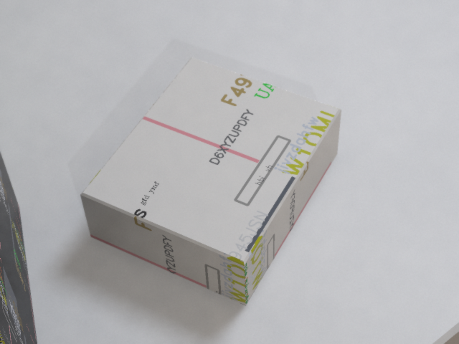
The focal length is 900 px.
I'd like the distance from the camera to the box at (214, 178). [inches] No need to be exact. Just the number.
13
Depth order question: does the surface at (8, 213) come after the surface at (171, 5) going away from the camera? (Y/N)
N
Determine the distance from the surface at (29, 304) to the box at (214, 178). [inches] No need to be exact. Just the number.
3
